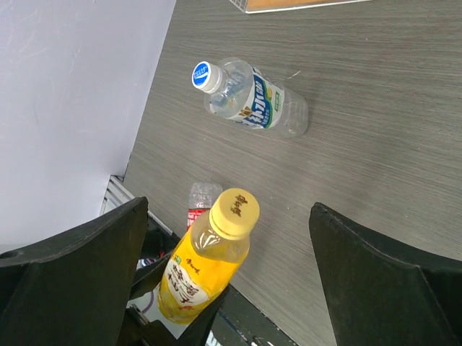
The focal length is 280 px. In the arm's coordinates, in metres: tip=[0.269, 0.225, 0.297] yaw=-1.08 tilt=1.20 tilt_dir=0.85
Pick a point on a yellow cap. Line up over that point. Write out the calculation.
Yellow cap: at (234, 213)
Going straight down, the gripper lands at: (378, 219)
Error right in the image ≈ -0.019 m
Error up in the image ≈ -0.002 m
Image right, in the arm's axes = (cos(yaw), sin(yaw)) = (cos(-1.08), sin(-1.08)) = (0.471, -0.882)
Image up, in the arm's axes = (-sin(yaw), cos(yaw)) = (0.882, 0.471)
Move = error right × image right + error up × image up = -0.019 × (0.471, -0.882) + (-0.002) × (0.882, 0.471) = (-0.011, 0.016) m
Goal = tip + move = (0.269, 0.225) + (-0.011, 0.016) = (0.258, 0.241) m
Distance to move = √((-0.011)² + 0.016²) = 0.019 m
Lined up before moving (within 0.02 m)? 0.019 < 0.02, so yes
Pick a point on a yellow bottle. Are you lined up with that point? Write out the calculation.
Yellow bottle: at (203, 264)
Going straight down, the gripper lands at: (378, 219)
Error right in the image ≈ -0.063 m
Error up in the image ≈ -0.039 m
Image right, in the arm's axes = (cos(yaw), sin(yaw)) = (cos(-1.08), sin(-1.08)) = (0.471, -0.882)
Image up, in the arm's axes = (-sin(yaw), cos(yaw)) = (0.882, 0.471)
Move = error right × image right + error up × image up = -0.063 × (0.471, -0.882) + (-0.039) × (0.882, 0.471) = (-0.064, 0.037) m
Goal = tip + move = (0.269, 0.225) + (-0.064, 0.037) = (0.205, 0.262) m
Distance to move = √((-0.064)² + 0.037²) = 0.074 m
Lined up (within 0.02 m)? 0.074 ≥ 0.02, so no
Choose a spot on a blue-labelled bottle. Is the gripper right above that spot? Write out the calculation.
Blue-labelled bottle: at (241, 95)
Going straight down, the gripper lands at: (378, 219)
Error right in the image ≈ -0.089 m
Error up in the image ≈ 0.135 m
Image right, in the arm's axes = (cos(yaw), sin(yaw)) = (cos(-1.08), sin(-1.08)) = (0.471, -0.882)
Image up, in the arm's axes = (-sin(yaw), cos(yaw)) = (0.882, 0.471)
Move = error right × image right + error up × image up = -0.089 × (0.471, -0.882) + 0.135 × (0.882, 0.471) = (0.077, 0.142) m
Goal = tip + move = (0.269, 0.225) + (0.077, 0.142) = (0.346, 0.367) m
Distance to move = √(0.077² + 0.142²) = 0.162 m
Lined up (within 0.02 m)? 0.162 ≥ 0.02, so no
